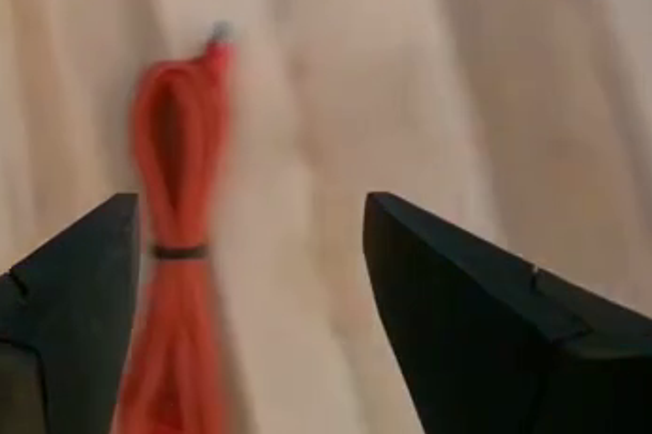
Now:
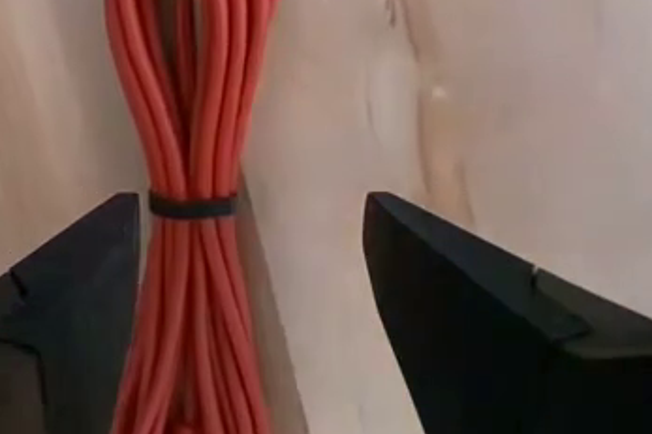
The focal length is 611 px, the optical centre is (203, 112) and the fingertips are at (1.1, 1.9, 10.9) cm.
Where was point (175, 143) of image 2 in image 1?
[169, 209]
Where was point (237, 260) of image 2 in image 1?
[205, 298]
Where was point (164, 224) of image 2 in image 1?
[159, 265]
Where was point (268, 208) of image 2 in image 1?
[226, 271]
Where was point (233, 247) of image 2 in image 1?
[203, 289]
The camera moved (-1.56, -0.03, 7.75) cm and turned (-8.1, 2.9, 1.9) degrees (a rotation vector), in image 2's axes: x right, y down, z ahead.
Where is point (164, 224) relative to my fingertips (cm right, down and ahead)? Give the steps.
In image 1: (159, 265)
Lens distortion: small
Corrected for the turn = (159, 265) rotated by (8.1, -2.9, -1.9) degrees = (133, 178)
Shift in y = 178 - 224 = -46 px
Pixels from centre = 178 - 112 = 66 px
Depth = (focal length × move down - pixels from centre × move ahead) / shift = (611 × (-0.03) - 66 × 7.75) / (-46) = (-18.33 - 511.5) / (-46) = -529.83 / (-46) = 11.5 cm
Right of the camera = (x - centre x) × depth / focal length = (164 - 203) × 11.5 / 611 = -0.7 cm
Down from the camera = (y - centre y) × depth / focal length = (224 - 112) × 11.5 / 611 = 2.1 cm
Offset = (right, down, depth) - fingertips = (-0.7, 2.1, 11.5) - (1.1, 1.9, 10.9) = (-1.8, 0.2, 0.6) cm
Would the fingertips close on that exact spot? yes
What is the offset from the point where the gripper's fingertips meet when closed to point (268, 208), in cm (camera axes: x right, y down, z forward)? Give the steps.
In image 1: (226, 271)
Lens distortion: small
Corrected for the turn = (226, 271) rotated by (8.1, -2.9, -1.9) degrees = (199, 181)
Shift in x = 199 - 268 = -69 px
Pixels from centre = 199 - 203 = -4 px
Depth = (focal length × move right - pixels from centre × move ahead) / shift = (611 × (-1.56) - (-4) × 7.75) / (-69) = (-953.16 - (-31)) / (-69) = -922.16 / (-69) = 13.4 cm
Right of the camera = (x - centre x) × depth / focal length = (268 - 203) × 13.4 / 611 = 1.4 cm
Down from the camera = (y - centre y) × depth / focal length = (208 - 112) × 13.4 / 611 = 2.1 cm
Offset = (right, down, depth) - fingertips = (1.4, 2.1, 13.4) - (1.1, 1.9, 10.9) = (0.3, 0.2, 2.5) cm
Would the fingertips close on that exact spot? no
